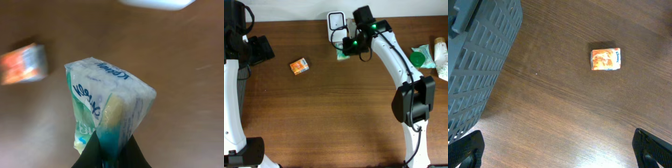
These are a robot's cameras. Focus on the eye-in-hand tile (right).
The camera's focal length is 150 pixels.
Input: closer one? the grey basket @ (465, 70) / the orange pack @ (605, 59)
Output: the grey basket
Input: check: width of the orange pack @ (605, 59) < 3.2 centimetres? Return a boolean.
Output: false
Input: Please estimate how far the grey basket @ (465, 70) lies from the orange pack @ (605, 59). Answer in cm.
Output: 32 centimetres
